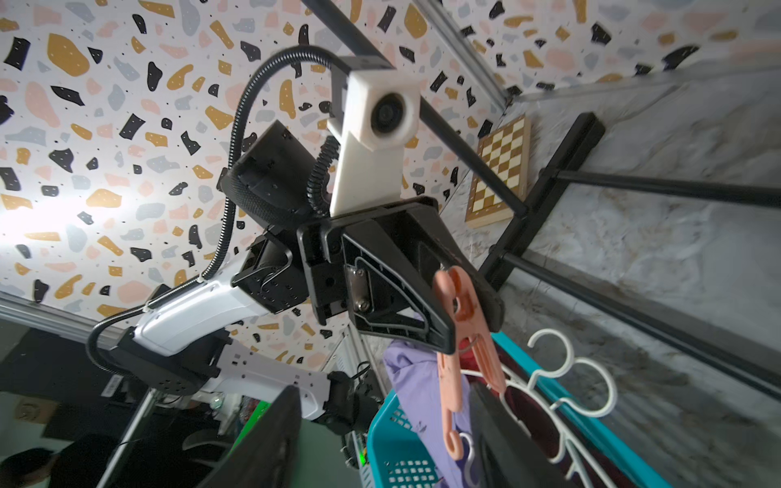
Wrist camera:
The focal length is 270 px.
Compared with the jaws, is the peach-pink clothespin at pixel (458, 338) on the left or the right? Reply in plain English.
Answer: Right, that's it.
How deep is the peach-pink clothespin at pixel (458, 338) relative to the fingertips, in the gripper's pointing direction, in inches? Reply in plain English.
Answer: About 1.1 inches.
